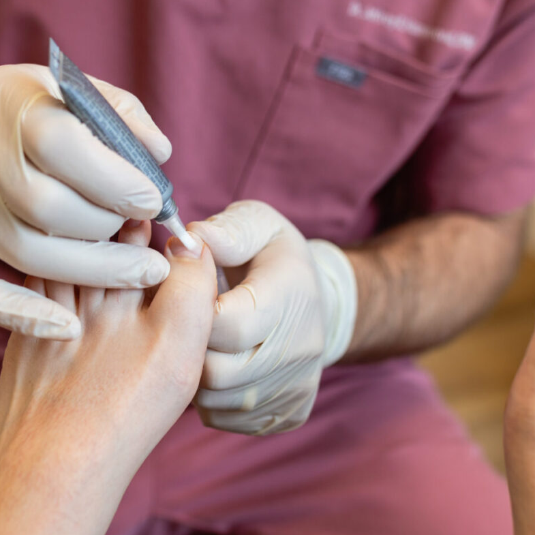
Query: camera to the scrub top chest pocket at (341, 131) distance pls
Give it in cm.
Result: About 92.4cm from the camera.
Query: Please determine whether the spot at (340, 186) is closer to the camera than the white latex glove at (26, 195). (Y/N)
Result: N
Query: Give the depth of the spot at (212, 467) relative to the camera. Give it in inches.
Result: About 35.2in from the camera.
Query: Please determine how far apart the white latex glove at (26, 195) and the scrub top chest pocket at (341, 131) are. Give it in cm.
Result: About 27.9cm apart.
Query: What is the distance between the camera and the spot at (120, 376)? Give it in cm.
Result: The spot at (120, 376) sits about 75.3cm away.
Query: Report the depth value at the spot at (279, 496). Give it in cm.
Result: Approximately 88.7cm.
